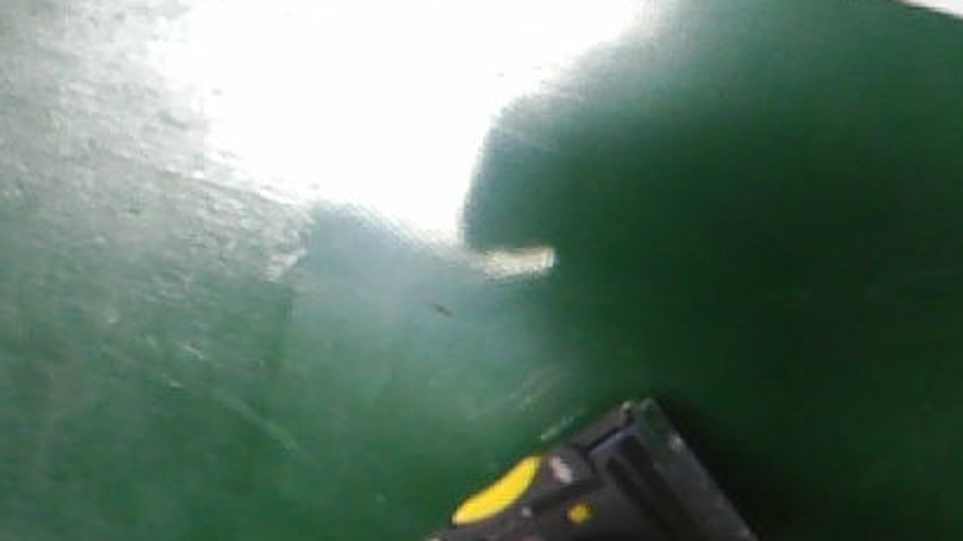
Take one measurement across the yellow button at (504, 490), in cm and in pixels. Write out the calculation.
True size ≈ 1.2 cm
Endpoints: (459, 523), (539, 466)
Apparent size = √((539 − 459)² + (523 − 466)²) = 98 px
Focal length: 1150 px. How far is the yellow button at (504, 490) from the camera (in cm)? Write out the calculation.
Depth = focal length × true size / apparent size = 1150 × 1.2 / 98 = 14.1 cm
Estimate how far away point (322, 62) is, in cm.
16.4
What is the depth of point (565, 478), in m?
0.133
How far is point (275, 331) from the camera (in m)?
0.170
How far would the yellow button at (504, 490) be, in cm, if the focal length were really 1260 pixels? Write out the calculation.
Depth = focal length × true size / apparent size = 1260 × 1.2 / 98 = 15.4 cm
